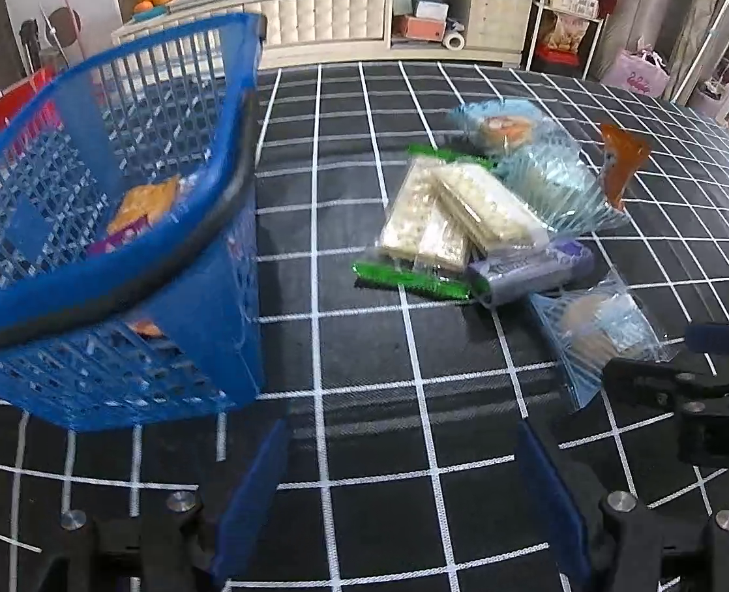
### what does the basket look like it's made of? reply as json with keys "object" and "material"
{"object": "basket", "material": "plastic"}

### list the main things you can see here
basket, wrapped snacks, grid cloth, gripper fingers, cabinet, rack, pink bag

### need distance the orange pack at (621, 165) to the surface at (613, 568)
Close to 244 millimeters.

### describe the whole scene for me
a blue basket with a few packaged items inside sits on the left of a black surface with a white grid pattern, and a pile of wrapped snacks lies to the right. dark gripper parts with blue fingers show along the bottom and right edges. in the background there's a cream tufted cabinet, a small white rack and a pink bag.

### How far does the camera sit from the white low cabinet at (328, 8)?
Looks like 1233 millimeters.

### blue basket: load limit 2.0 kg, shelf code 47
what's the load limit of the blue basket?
the blue basket's load limit is 2.0 kg.

